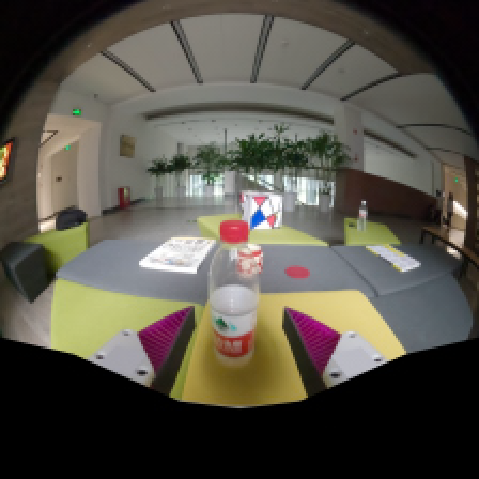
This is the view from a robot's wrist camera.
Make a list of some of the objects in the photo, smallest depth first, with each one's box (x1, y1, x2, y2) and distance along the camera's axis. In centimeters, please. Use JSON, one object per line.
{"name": "plastic bottle with red cap", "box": [210, 220, 259, 366], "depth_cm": 19.8}
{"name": "red and white can", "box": [237, 244, 263, 276], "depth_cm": 20.7}
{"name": "red round coaster", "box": [284, 265, 310, 278], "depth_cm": 64.3}
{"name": "yellow and white booklet", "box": [139, 237, 216, 274], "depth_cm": 74.3}
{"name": "colorful geometric box", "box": [240, 190, 282, 231], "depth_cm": 110.6}
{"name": "green potted plant", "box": [229, 133, 272, 184], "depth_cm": 357.9}
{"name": "green potted plant", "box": [308, 133, 351, 212], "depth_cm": 358.0}
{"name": "green potted plant", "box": [282, 139, 308, 212], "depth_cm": 366.8}
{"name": "red fire extinguisher box", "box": [118, 186, 130, 207], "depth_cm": 439.4}
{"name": "green potted plant", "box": [169, 154, 192, 197], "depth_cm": 574.7}
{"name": "green potted plant", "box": [148, 156, 173, 203], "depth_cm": 577.2}
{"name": "green potted plant", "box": [195, 141, 225, 197], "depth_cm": 579.3}

